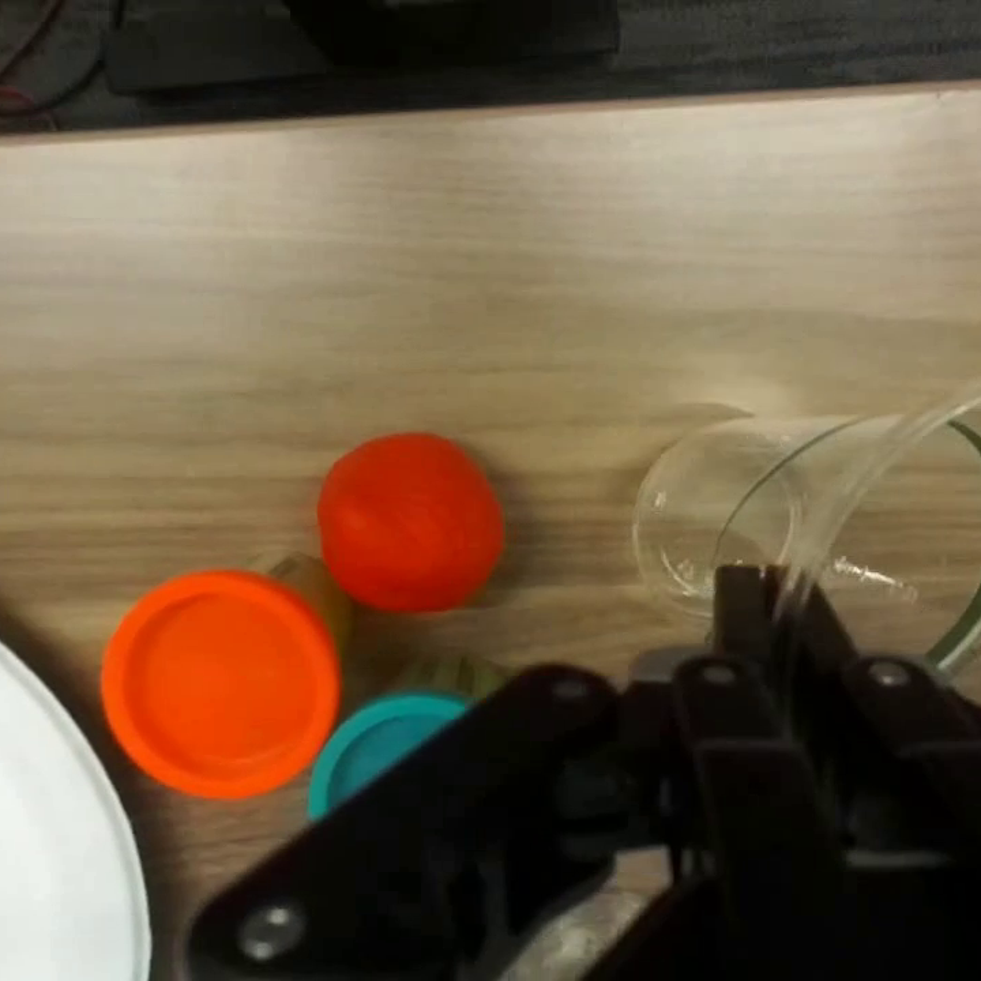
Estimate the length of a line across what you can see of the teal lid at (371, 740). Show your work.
Actual span ≈ 3.6 cm
Edges: (310, 786), (436, 693)
Apparent span = √((436 - 310)² + (786 - 693)²) = 157 px
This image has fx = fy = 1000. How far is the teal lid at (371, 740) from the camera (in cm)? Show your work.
Depth = focal length · actual span / apparent span = 1000 · 3.6 / 157 = 22.9 cm
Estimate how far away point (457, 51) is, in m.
1.222
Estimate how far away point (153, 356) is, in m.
0.262
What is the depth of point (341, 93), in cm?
126.3
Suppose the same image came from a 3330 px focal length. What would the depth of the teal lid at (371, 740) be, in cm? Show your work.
Depth = focal length · actual span / apparent span = 3330 · 3.6 / 157 = 76.4 cm
